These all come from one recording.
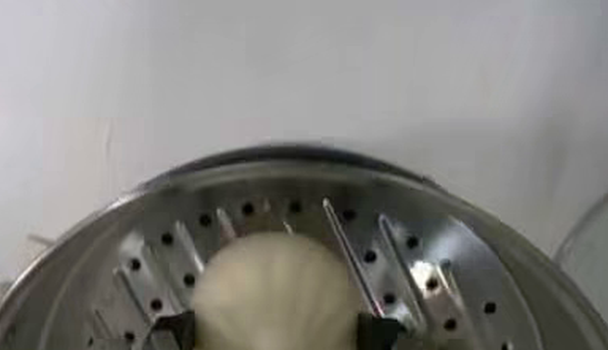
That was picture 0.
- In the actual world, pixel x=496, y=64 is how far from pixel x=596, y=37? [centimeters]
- about 7.5cm
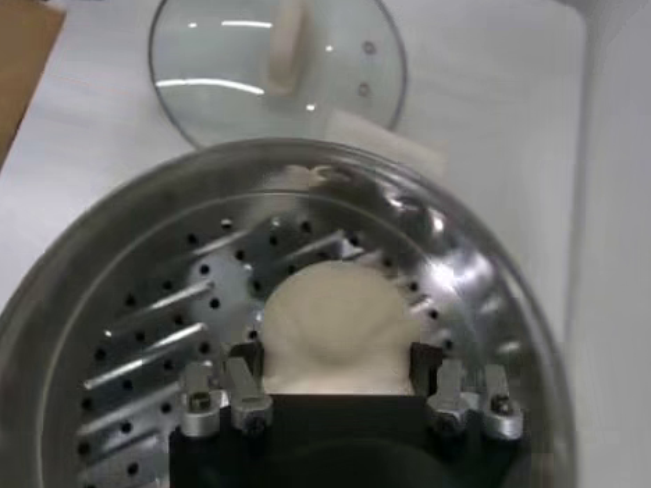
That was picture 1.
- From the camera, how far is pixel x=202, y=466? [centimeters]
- about 12.7cm
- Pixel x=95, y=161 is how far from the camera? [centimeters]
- about 43.5cm
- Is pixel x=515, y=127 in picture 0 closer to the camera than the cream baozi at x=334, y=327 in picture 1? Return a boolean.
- false
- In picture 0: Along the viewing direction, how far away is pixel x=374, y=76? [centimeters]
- about 40.7cm
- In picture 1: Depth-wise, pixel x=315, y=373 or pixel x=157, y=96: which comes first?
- pixel x=315, y=373
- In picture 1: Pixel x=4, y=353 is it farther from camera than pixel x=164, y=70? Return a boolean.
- false
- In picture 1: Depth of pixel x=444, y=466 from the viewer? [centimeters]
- about 13.1cm
